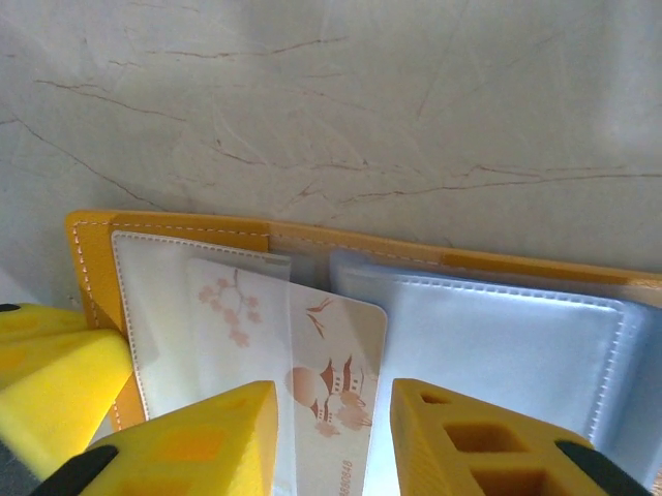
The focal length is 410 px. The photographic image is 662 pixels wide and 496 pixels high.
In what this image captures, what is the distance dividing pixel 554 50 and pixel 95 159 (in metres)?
0.115

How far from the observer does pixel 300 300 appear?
0.098m

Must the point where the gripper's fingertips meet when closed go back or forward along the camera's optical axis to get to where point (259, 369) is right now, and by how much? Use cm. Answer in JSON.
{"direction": "forward", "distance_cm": 1.8}

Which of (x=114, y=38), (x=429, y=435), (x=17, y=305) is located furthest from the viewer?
(x=17, y=305)

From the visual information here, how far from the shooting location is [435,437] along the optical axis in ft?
0.212

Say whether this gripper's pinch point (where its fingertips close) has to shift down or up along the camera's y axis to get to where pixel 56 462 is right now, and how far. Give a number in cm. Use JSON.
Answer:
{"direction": "down", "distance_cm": 1.9}

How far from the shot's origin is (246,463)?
0.065 m

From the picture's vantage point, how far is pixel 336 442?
0.112 meters

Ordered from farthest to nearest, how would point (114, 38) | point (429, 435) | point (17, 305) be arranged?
point (17, 305) → point (114, 38) → point (429, 435)

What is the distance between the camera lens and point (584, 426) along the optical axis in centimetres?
9.1

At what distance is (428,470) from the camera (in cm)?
6.1

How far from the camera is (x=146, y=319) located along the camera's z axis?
0.399 feet

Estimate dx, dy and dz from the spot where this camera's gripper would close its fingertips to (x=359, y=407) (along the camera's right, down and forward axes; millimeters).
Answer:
(7, 6, 12)

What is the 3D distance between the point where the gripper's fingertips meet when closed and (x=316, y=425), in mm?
24

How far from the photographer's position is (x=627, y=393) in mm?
86

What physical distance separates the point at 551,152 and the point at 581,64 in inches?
0.61

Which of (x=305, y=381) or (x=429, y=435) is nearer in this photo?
(x=429, y=435)

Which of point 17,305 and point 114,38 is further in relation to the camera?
point 17,305

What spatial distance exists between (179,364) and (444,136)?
9.9 cm

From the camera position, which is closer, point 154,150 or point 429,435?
point 429,435

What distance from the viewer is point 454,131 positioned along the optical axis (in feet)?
0.267

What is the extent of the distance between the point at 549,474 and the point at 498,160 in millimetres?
55

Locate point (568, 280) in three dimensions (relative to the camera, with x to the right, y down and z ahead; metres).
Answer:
(0.050, 0.006, 0.083)

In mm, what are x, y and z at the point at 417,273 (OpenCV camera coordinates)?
(20, 5, 91)

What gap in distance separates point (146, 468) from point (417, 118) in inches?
3.06

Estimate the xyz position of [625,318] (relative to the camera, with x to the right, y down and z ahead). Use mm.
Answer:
(61, 14, 82)

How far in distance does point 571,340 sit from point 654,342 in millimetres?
14
